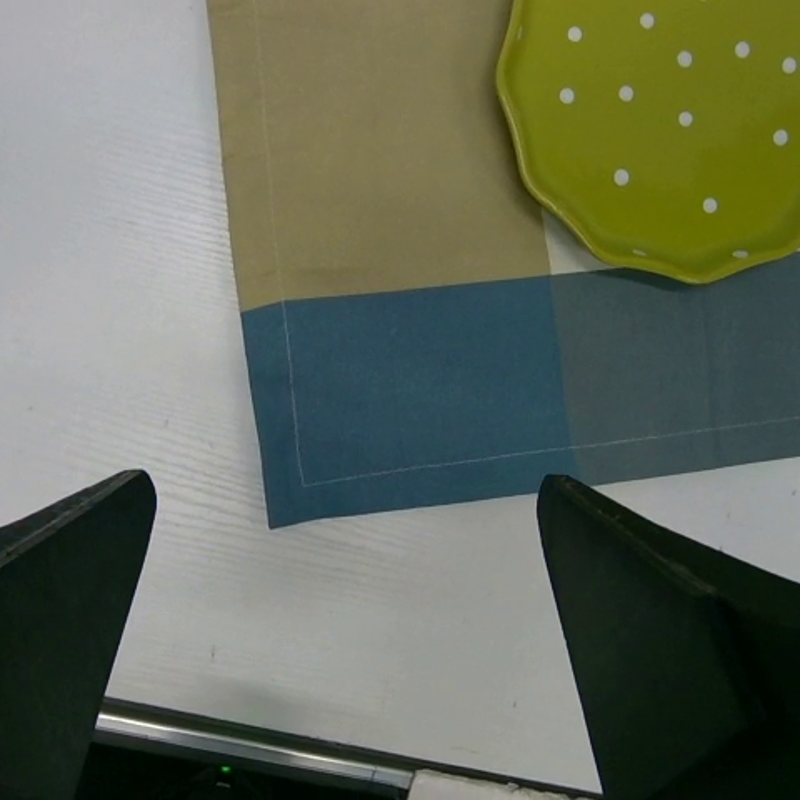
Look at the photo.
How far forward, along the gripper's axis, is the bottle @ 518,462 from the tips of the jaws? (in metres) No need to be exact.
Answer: not visible
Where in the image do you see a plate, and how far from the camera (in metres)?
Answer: 694,125, 0.32 metres
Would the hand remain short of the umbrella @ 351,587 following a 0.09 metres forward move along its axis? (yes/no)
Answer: no umbrella in this image
